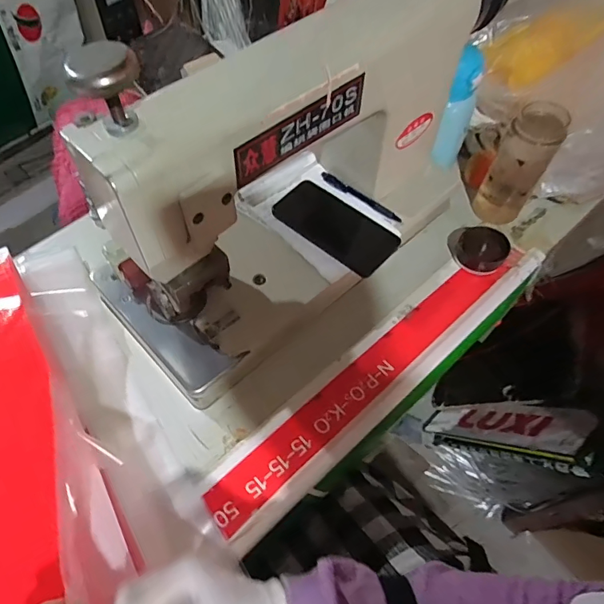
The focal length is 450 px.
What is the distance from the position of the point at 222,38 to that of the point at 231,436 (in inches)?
55.99

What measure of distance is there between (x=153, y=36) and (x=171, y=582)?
62.73 inches

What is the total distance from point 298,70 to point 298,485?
1.318ft

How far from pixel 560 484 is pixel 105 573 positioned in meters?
0.854

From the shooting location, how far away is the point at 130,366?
543 mm

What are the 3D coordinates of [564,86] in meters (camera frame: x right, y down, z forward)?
(0.405, -0.333, 0.779)

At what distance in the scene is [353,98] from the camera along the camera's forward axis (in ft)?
1.501

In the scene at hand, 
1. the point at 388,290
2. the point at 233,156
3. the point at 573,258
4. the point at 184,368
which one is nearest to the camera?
the point at 233,156

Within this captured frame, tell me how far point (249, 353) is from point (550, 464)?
680 millimetres

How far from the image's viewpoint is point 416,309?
59.7 cm

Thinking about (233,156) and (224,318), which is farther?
(224,318)

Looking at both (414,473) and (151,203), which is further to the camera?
(414,473)

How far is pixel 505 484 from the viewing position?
1.075 metres

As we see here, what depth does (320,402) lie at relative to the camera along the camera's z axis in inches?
20.56

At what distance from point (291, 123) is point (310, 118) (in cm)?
2.5

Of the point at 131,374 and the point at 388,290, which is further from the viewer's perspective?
the point at 388,290

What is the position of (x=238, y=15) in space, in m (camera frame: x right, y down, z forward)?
(-0.196, -0.832, 1.361)

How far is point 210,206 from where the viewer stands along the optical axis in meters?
0.395

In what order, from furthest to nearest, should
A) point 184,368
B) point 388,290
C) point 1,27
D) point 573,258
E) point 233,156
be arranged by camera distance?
1. point 1,27
2. point 573,258
3. point 388,290
4. point 184,368
5. point 233,156

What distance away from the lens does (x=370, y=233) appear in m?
0.617

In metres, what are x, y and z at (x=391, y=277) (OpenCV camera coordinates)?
(0.121, -0.031, 0.645)

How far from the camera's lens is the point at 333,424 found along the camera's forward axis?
1.687 ft

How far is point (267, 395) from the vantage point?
0.521 metres
